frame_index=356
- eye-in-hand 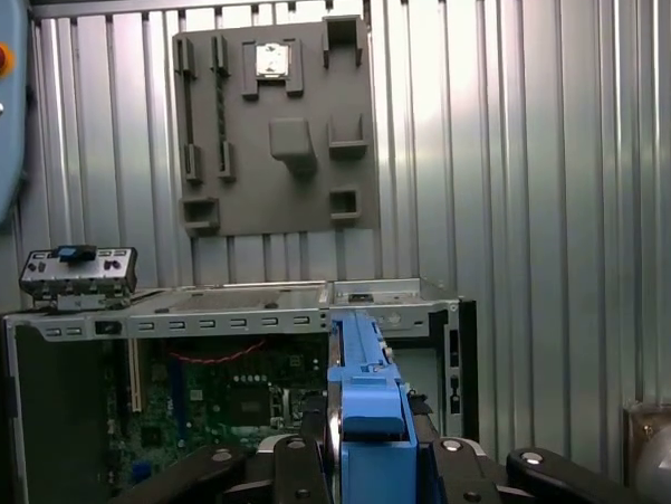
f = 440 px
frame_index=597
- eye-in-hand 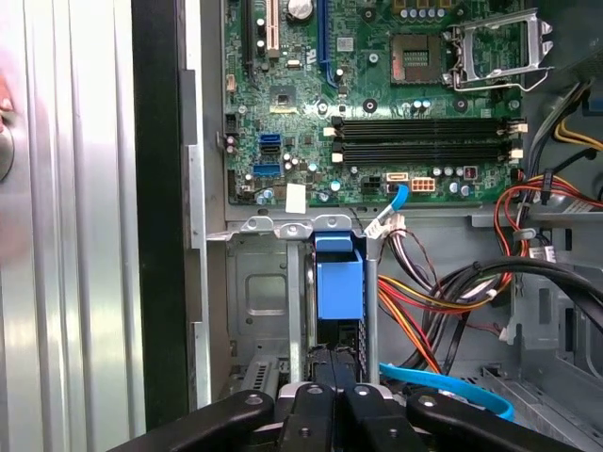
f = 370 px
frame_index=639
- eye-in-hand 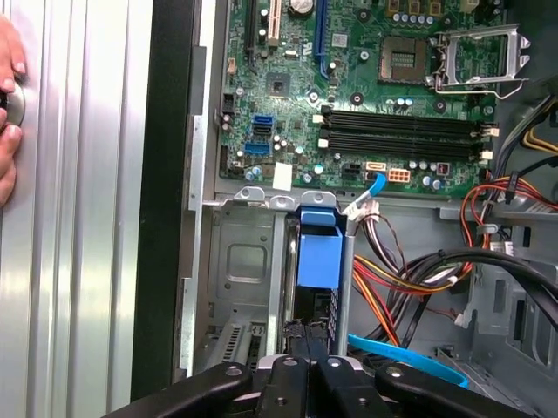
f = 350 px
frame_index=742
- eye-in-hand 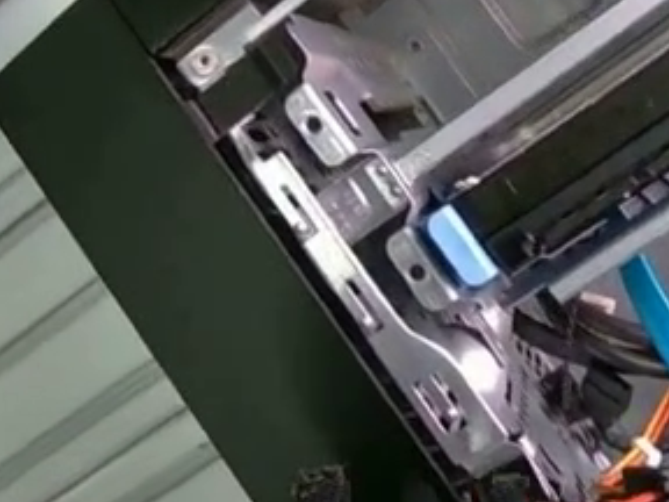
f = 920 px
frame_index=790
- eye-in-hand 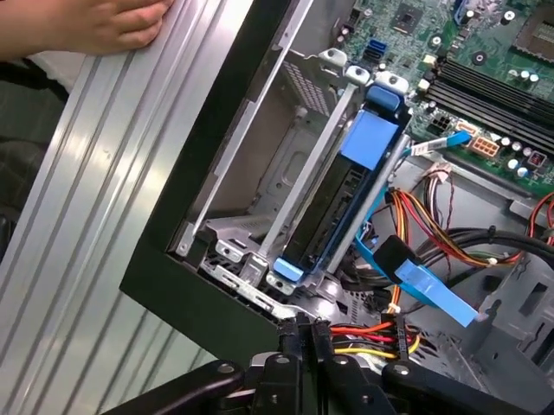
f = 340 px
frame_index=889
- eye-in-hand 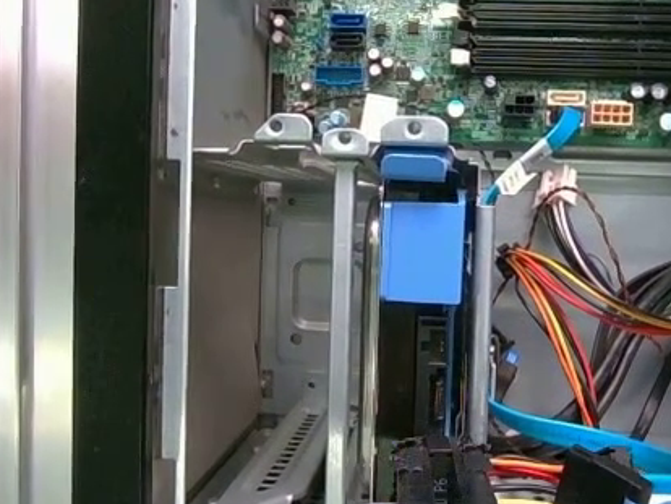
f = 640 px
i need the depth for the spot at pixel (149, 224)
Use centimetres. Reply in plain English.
Measured from the camera, the spot at pixel (149, 224) is 16.2 cm away.

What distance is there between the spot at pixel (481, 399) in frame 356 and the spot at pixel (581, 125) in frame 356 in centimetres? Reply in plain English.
The real-world distance between the spot at pixel (481, 399) in frame 356 and the spot at pixel (581, 125) in frame 356 is approximately 31.3 cm.

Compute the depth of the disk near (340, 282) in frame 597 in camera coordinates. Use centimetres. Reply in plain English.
Along the camera's viewing axis, the disk near (340, 282) in frame 597 is 17.2 cm out.

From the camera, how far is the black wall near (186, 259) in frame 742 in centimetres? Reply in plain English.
The camera sees the black wall near (186, 259) in frame 742 at a depth of 18.1 cm.

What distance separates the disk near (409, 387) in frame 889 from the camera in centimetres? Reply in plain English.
Measured from the camera, the disk near (409, 387) in frame 889 is 17.4 cm away.

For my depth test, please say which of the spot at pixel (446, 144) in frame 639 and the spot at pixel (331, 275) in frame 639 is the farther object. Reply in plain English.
From the camera's viewpoint, the farther of the spot at pixel (446, 144) in frame 639 and the spot at pixel (331, 275) in frame 639 is the spot at pixel (446, 144) in frame 639.

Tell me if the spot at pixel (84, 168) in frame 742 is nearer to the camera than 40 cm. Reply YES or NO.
YES

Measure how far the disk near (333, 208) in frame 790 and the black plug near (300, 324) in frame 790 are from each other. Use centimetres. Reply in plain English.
The disk near (333, 208) in frame 790 and the black plug near (300, 324) in frame 790 are 6.8 cm apart.

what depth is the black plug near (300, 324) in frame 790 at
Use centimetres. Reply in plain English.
The z-distance from the camera to the black plug near (300, 324) in frame 790 is 15.5 cm.

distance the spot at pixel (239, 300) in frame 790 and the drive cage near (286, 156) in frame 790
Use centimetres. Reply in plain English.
A straight line from the spot at pixel (239, 300) in frame 790 to the drive cage near (286, 156) in frame 790 would be 19.5 cm long.

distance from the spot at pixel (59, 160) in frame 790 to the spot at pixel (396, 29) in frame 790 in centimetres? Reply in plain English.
distance from the spot at pixel (59, 160) in frame 790 to the spot at pixel (396, 29) in frame 790 is roughly 40.9 cm

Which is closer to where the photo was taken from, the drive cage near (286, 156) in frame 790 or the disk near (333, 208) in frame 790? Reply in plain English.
The drive cage near (286, 156) in frame 790 and the disk near (333, 208) in frame 790 differ in depth, and the closer of them is the disk.

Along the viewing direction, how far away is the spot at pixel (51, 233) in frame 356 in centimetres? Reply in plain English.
The distance between the lens and the spot at pixel (51, 233) in frame 356 is 48.1 cm.

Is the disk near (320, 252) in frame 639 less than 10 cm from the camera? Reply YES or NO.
NO

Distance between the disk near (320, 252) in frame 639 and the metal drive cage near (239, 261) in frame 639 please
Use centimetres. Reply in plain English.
Straight-line distance, the disk near (320, 252) in frame 639 to the metal drive cage near (239, 261) in frame 639: 17.2 cm.

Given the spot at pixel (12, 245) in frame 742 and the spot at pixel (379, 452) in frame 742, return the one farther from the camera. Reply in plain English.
Between the spot at pixel (12, 245) in frame 742 and the spot at pixel (379, 452) in frame 742, the object deeper in the scene is the spot at pixel (12, 245) in frame 742.

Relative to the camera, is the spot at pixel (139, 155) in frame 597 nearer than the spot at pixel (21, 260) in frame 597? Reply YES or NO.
YES

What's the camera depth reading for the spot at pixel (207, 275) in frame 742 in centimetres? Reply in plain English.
The spot at pixel (207, 275) in frame 742 lies at roughly 18.0 cm from the camera.

